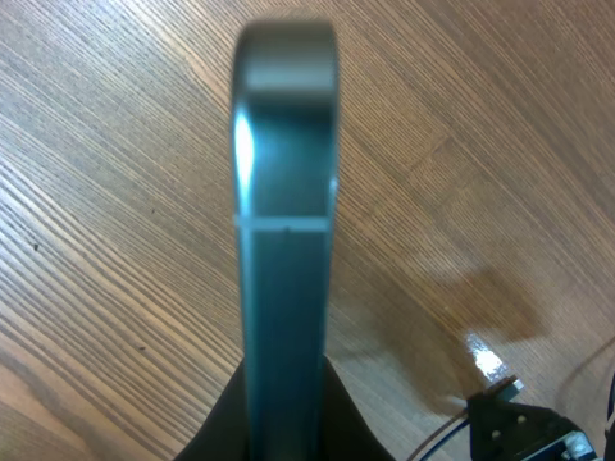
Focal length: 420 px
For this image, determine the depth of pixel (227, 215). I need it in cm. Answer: 29.2 centimetres or so.
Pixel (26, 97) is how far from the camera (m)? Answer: I'd estimate 0.254 metres.
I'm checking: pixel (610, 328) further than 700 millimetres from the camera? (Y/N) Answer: N
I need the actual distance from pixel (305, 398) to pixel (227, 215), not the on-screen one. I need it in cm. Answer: Around 24.4 centimetres.
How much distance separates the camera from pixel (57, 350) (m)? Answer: I'd say 0.295 metres.
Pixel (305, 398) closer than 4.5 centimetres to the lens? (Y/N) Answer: N
